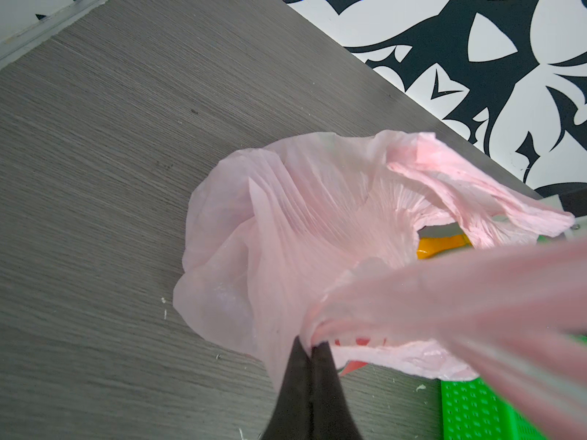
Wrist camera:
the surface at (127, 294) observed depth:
0.215 m
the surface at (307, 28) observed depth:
0.468 m
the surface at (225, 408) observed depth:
0.214 m
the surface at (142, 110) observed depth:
0.278 m
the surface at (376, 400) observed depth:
0.265 m
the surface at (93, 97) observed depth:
0.261 m
